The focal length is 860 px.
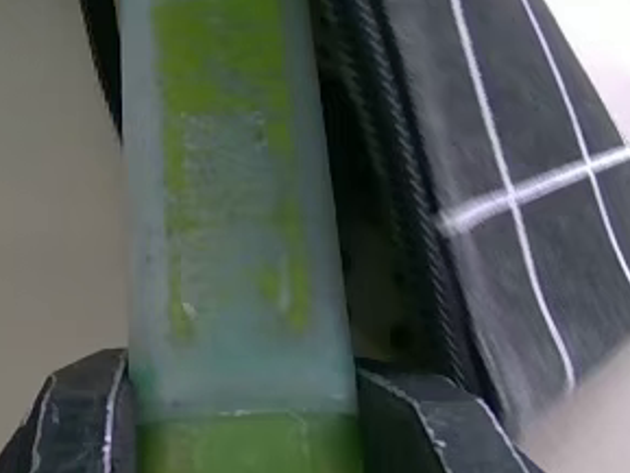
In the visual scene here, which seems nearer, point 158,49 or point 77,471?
point 77,471

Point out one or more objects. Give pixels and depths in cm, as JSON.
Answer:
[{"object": "light-green highlighter", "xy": [223, 134], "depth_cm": 10.0}]

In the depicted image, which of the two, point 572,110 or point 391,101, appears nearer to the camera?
point 391,101

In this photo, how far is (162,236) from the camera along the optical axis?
0.309 feet

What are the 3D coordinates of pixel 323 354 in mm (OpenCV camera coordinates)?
(1, 12, 91)

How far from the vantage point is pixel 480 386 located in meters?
0.10

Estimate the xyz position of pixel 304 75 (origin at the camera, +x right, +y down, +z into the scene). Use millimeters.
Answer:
(-2, -19, 104)

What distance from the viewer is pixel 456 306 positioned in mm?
106

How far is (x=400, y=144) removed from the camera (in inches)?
4.30

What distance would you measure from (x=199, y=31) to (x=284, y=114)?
0.050ft

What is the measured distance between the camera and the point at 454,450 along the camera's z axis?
0.07 meters

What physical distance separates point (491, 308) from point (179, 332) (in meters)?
0.04

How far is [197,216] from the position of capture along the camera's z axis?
95 mm

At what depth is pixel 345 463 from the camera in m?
0.09

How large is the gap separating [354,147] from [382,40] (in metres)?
0.01

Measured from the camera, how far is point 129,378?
0.289 feet

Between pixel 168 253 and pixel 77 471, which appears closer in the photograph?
pixel 77 471

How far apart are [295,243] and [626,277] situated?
94mm
